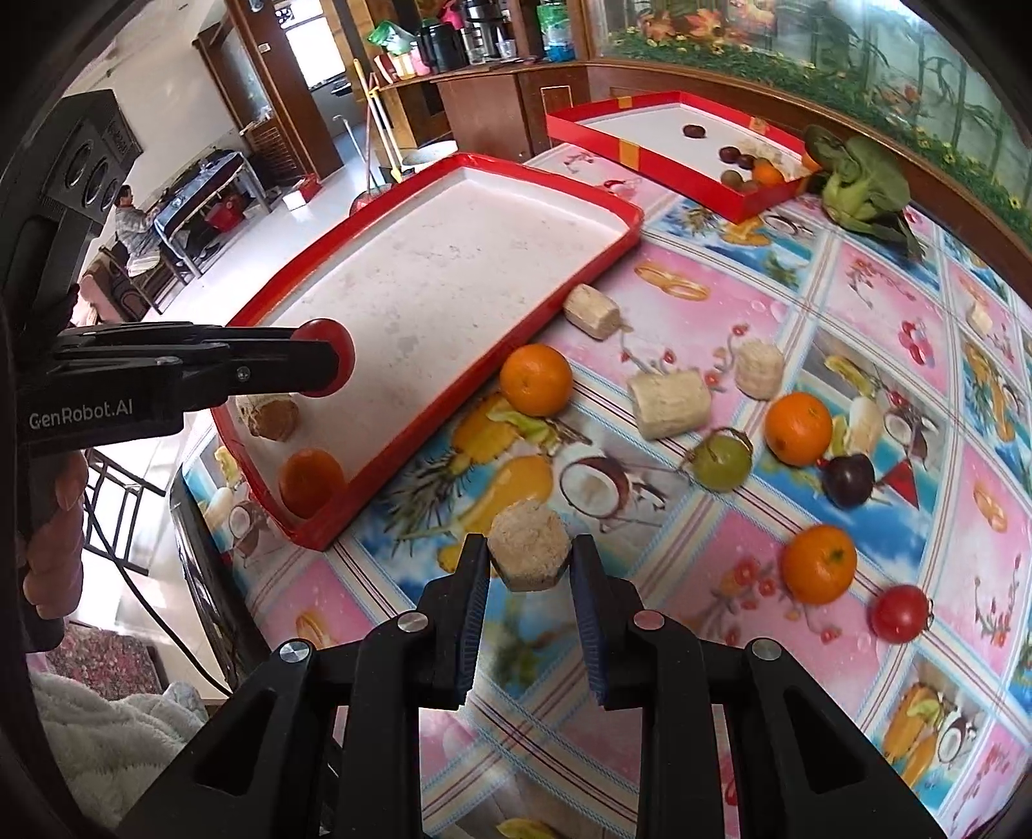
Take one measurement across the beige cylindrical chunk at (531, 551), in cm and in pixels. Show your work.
True span: about 2.7 cm
Endpoints: (514, 503), (545, 589)
Span in the image = sqrt((545 - 514)^2 + (589 - 503)^2) = 91 px
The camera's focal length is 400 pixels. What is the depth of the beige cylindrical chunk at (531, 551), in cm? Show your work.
Depth = focal length * true span / span in the image = 400 * 2.7 / 91 = 11.9 cm
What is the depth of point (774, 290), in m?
0.220
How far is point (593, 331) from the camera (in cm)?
21.0
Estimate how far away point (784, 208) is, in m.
0.268
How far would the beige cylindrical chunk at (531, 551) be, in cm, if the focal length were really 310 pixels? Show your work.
Depth = focal length * true span / span in the image = 310 * 2.7 / 91 = 9.2 cm
